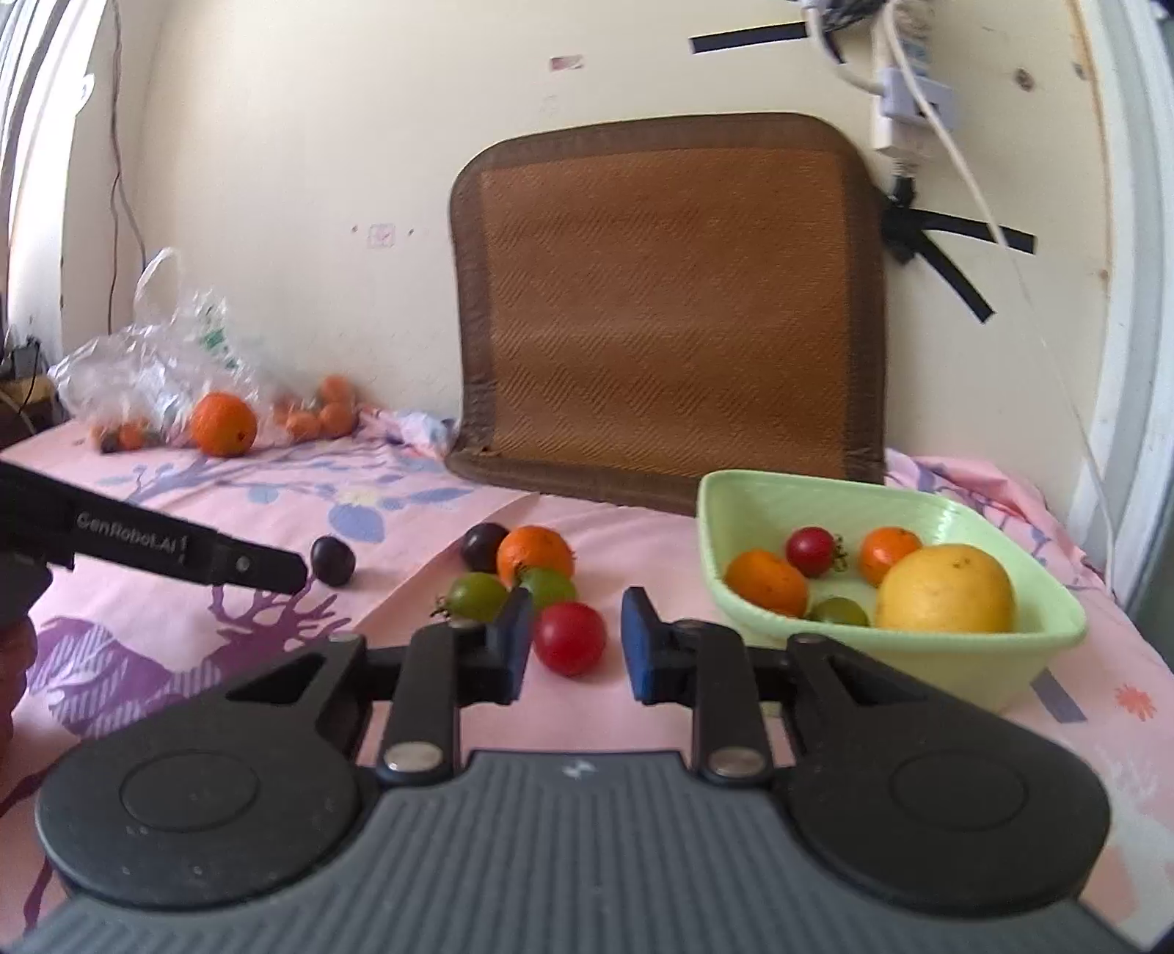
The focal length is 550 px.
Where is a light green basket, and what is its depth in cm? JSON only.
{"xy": [743, 508], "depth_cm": 30.5}
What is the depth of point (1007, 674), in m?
0.148
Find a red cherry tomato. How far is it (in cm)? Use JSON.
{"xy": [569, 630], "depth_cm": 20.4}
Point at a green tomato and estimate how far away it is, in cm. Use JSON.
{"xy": [548, 588], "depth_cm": 23.2}
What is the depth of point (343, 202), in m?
0.522
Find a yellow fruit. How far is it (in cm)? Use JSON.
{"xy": [952, 588], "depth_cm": 16.2}
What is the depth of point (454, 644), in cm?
9.0
